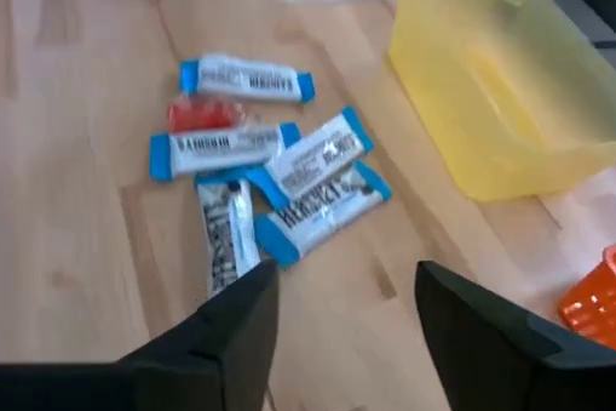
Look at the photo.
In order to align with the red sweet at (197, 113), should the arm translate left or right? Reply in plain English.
With respect to the fingers, the red sweet at (197, 113) is located on the left.

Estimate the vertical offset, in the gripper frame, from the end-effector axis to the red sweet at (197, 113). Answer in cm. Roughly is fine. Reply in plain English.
In the gripper frame, the vertical correction needed to align with the red sweet at (197, 113) is 3 cm up.

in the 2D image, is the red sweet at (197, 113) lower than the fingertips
No.

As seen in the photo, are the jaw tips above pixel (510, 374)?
Yes.

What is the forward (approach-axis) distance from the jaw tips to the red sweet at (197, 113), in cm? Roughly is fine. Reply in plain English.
Depth-wise, along the approach, the red sweet at (197, 113) lies in front of the fingers by 15 cm.

